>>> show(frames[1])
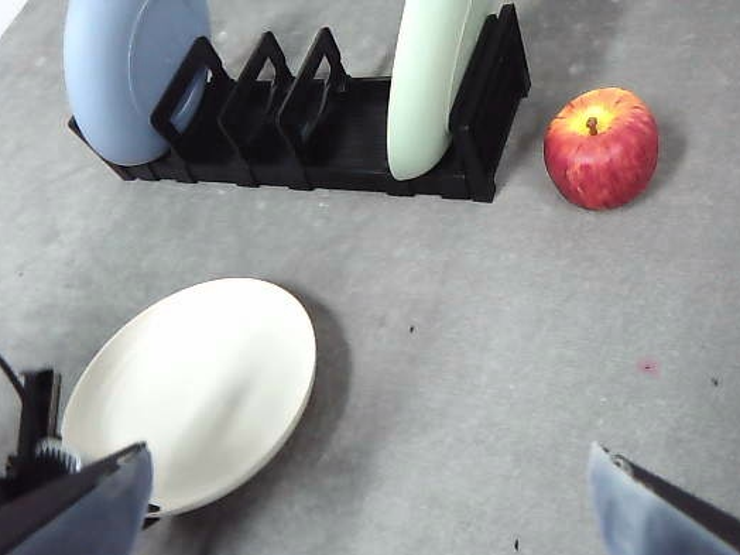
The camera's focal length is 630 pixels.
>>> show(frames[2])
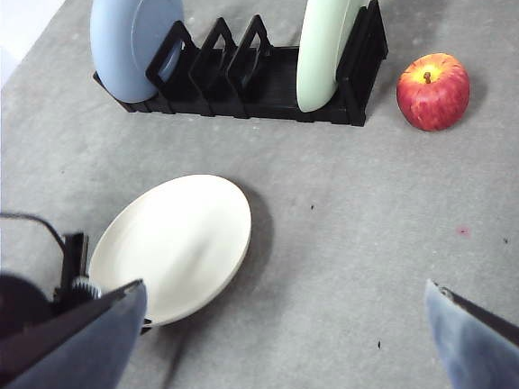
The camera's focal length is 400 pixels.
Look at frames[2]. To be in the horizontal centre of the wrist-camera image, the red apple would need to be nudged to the left.
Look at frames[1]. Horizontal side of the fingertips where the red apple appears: right
